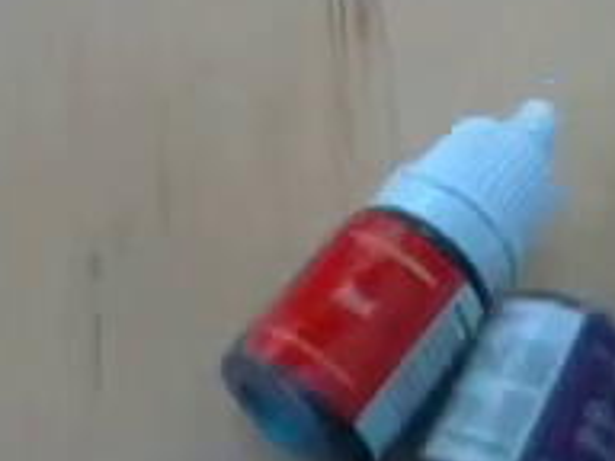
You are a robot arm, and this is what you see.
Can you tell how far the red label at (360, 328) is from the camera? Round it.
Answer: 11 cm
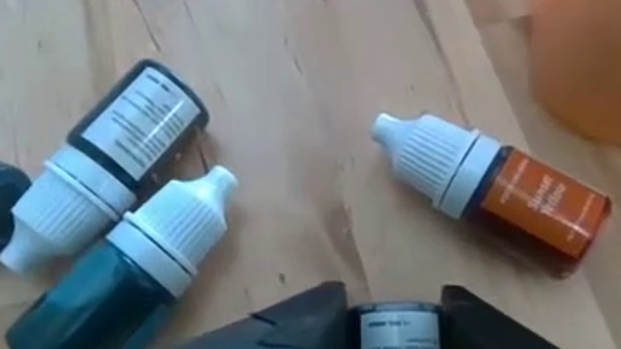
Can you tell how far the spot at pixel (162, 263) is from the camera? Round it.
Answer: 10 cm
